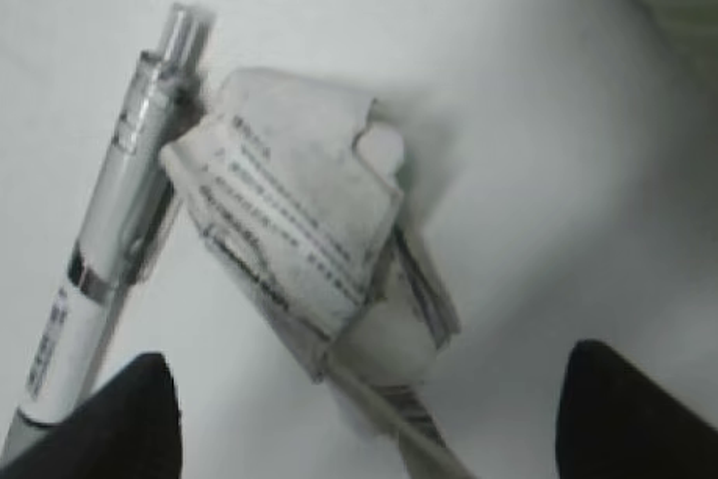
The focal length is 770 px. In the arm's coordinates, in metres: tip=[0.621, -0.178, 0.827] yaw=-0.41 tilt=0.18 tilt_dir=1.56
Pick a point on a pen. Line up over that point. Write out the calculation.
Pen: at (132, 208)
Going straight down, the gripper lands at: (379, 311)
Gap right in the image ~ -0.053 m
Gap up in the image ~ 0.021 m
Image right, in the arm's axes = (cos(yaw), sin(yaw)) = (cos(-0.41), sin(-0.41)) = (0.917, -0.399)
Image up, in the arm's axes = (-sin(yaw), cos(yaw)) = (0.399, 0.917)
Move = gap right * image right + gap up * image up = -0.053 * (0.917, -0.399) + 0.021 * (0.399, 0.917) = (-0.040, 0.040) m
Target = tip + move = (0.621, -0.178) + (-0.040, 0.040) = (0.581, -0.138) m
Length of the move = sqrt((-0.040)**2 + 0.040**2) = 0.057 m
Lined up before moving (within 0.02 m)? 0.057 >= 0.02, so no
